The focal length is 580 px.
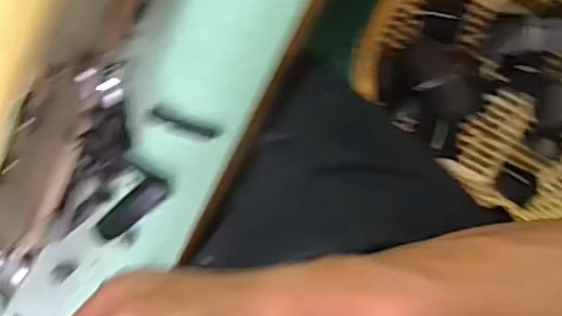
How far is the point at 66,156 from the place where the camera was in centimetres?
43.0

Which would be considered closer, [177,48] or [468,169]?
[177,48]

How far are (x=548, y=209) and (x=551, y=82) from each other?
9.51 inches

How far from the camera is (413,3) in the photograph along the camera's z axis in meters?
1.158

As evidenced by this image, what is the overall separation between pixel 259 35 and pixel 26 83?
0.192 m

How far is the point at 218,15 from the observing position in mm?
436

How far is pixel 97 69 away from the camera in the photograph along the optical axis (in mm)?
382

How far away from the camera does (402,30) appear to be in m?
1.172

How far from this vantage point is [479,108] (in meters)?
1.242

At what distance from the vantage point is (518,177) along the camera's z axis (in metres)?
1.238

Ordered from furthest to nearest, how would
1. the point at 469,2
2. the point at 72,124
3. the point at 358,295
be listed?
the point at 469,2
the point at 72,124
the point at 358,295

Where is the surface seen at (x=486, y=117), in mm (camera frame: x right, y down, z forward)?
(397, -85, 1248)

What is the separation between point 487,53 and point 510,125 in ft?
0.533

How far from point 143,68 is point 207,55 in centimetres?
5.1

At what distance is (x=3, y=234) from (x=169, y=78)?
16.9cm

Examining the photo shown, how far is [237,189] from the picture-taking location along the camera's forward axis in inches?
19.00

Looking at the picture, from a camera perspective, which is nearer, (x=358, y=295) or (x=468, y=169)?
(x=358, y=295)

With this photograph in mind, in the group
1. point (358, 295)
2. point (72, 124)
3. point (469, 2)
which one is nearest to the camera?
point (358, 295)

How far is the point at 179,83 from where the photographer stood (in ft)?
1.448

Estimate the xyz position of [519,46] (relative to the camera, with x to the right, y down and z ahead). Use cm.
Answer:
(43.3, -21.3, 117.1)

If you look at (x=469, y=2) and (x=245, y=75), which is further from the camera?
(x=469, y=2)

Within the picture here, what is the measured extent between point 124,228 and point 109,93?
124 mm

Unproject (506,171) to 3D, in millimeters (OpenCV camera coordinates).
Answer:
(429, 22, 1243)
